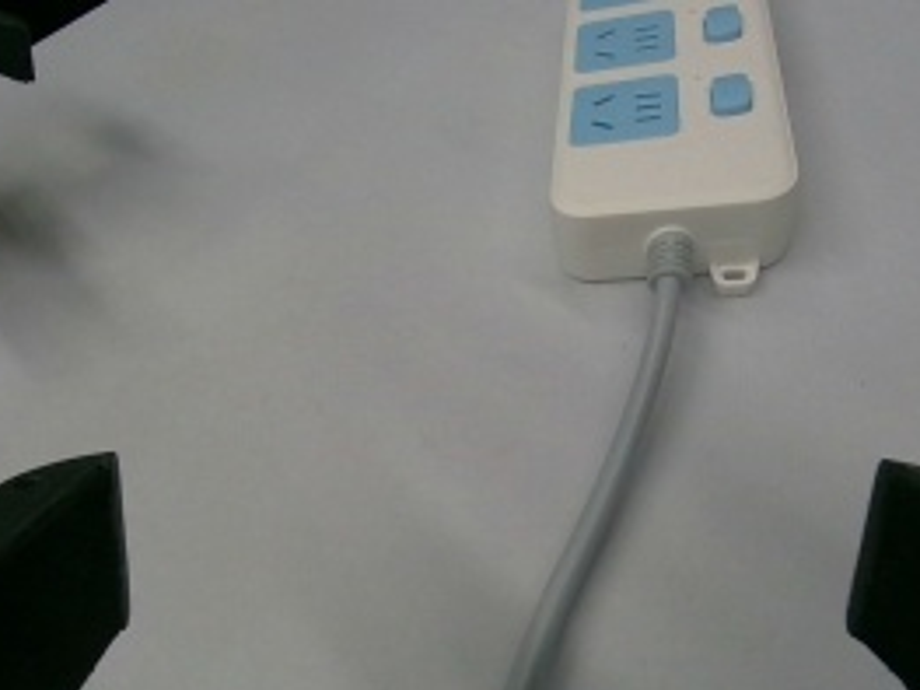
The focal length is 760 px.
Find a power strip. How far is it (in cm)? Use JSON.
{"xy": [673, 148], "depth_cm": 23.2}
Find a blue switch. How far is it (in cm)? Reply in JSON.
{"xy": [732, 96], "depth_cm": 23.6}
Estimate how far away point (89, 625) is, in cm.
8.4
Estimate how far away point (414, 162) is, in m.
0.314
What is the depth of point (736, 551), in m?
0.184
